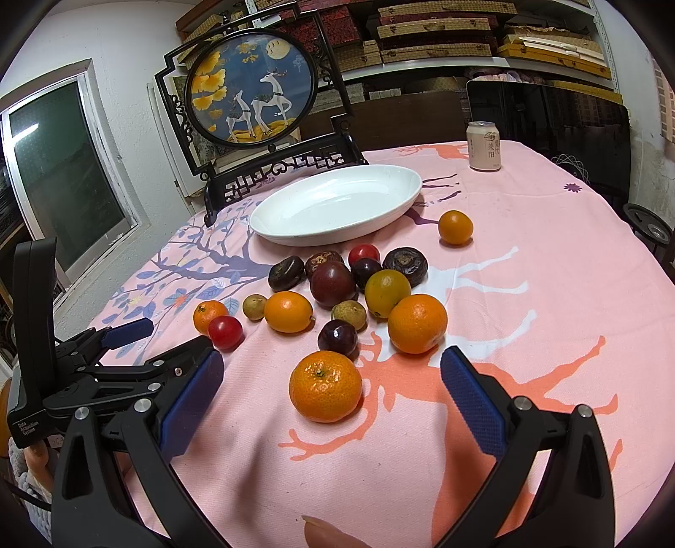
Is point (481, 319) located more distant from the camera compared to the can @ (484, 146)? no
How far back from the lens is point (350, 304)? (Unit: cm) Somewhere near 19.7 cm.
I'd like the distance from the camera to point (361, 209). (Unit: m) The depth is 0.365 m.
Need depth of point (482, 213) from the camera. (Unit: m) Approximately 0.285 m.
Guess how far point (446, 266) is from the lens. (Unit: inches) Roughly 9.1 in from the viewpoint.
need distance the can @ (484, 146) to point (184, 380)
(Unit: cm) 50.9 cm
